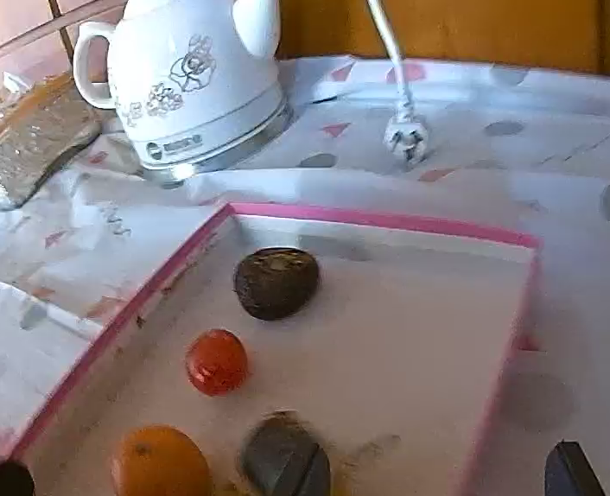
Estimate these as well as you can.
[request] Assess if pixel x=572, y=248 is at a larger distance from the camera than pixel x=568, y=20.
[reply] no
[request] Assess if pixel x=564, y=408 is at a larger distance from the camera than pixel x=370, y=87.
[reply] no
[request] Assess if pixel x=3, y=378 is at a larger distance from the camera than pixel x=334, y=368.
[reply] yes
